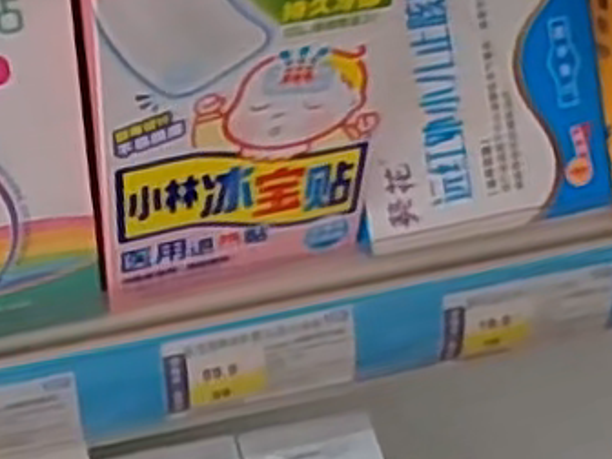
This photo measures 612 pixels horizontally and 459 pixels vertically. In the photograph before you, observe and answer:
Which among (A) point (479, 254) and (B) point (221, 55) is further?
(A) point (479, 254)

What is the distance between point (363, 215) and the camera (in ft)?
1.220

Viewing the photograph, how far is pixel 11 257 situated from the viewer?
330 mm

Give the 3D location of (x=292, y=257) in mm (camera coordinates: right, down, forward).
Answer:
(-5, 9, 371)

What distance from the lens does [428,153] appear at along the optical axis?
0.375 meters

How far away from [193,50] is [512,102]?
0.444 ft

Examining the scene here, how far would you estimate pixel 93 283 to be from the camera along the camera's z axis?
351 millimetres

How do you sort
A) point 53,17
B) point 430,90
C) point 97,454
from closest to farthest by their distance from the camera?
point 53,17, point 430,90, point 97,454

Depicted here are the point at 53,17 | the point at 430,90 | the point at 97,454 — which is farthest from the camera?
the point at 97,454

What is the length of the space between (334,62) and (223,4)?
0.146ft

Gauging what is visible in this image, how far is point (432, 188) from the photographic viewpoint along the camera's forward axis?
1.232ft

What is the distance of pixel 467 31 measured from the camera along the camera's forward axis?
0.372 meters

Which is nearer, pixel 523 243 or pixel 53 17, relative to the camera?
pixel 53 17

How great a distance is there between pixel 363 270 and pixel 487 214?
0.046m

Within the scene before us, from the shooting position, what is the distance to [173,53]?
28.5 cm

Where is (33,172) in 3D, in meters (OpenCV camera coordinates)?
(-0.077, -0.016, 0.311)

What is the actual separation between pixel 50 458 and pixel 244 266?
0.113 meters

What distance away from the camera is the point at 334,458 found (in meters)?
0.421

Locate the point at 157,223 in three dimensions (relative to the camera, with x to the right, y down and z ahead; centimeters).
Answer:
(-4.5, -0.2, 33.4)

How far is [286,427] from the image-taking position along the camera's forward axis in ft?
1.392

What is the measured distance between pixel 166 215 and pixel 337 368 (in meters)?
0.091

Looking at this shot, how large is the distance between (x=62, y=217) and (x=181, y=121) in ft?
0.166

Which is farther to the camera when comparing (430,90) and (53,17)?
(430,90)
